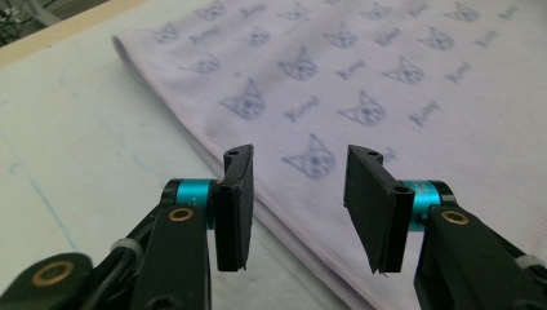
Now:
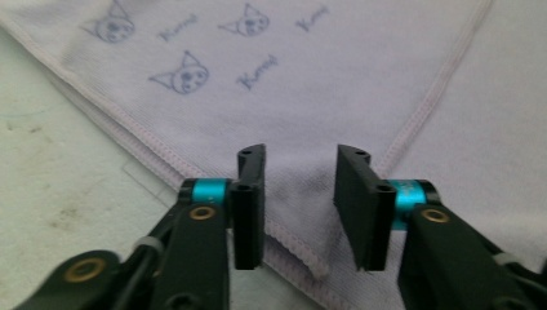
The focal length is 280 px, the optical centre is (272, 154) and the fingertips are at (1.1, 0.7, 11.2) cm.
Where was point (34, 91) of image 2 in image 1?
[179, 153]
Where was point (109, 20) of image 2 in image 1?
[245, 97]
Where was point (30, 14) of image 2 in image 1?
[180, 86]
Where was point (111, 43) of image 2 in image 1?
[247, 119]
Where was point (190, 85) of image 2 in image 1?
[318, 169]
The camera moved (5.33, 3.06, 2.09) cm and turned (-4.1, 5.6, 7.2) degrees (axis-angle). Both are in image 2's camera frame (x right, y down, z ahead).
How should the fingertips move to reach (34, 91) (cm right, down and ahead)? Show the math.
In image 1: (179, 153)
Lens distortion: small
With the camera's turn undone = (179, 153) rotated by (4.1, -5.6, -7.2) degrees = (147, 146)
Parallax in x = 147 - 34 = 113 px
Pixels from centre = 147 - 272 = -125 px
Depth = (focal length * move right - pixels from centre * move ahead) / parallax = (280 * 5.33 - (-125) * 2.09) / 113 = (1492.4 - (-261.25)) / 113 = 1753.65 / 113 = 15.5 cm
Right of the camera = (x - centre x) * depth / focal length = (34 - 272) * 15.5 / 280 = -13.2 cm
Down from the camera = (y - centre y) * depth / focal length = (91 - 154) * 15.5 / 280 = -3.5 cm
From the fingertips = (right, down, depth) - fingertips = (-13.2, -3.5, 15.5) - (1.1, 0.7, 11.2) = (-14.3, -4.2, 4.3) cm
Between the fingers? no
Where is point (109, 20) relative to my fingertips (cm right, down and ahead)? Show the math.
In image 1: (245, 97)
Lens distortion: small
With the camera's turn undone = (245, 97) rotated by (4.1, -5.6, -7.2) degrees = (208, 80)
Parallax in x = 208 - 109 = 99 px
Pixels from centre = 208 - 272 = -64 px
Depth = (focal length * move right - pixels from centre * move ahead) / parallax = (280 * 5.33 - (-64) * 2.09) / 99 = (1492.4 - (-133.76)) / 99 = 1626.16 / 99 = 16.4 cm
Right of the camera ≈ -9.7 cm
Down from the camera ≈ -8.0 cm
From the fingertips = (right, down, depth) - fingertips = (-9.7, -8.0, 16.4) - (1.1, 0.7, 11.2) = (-10.8, -8.7, 5.2) cm
Between the fingers? no
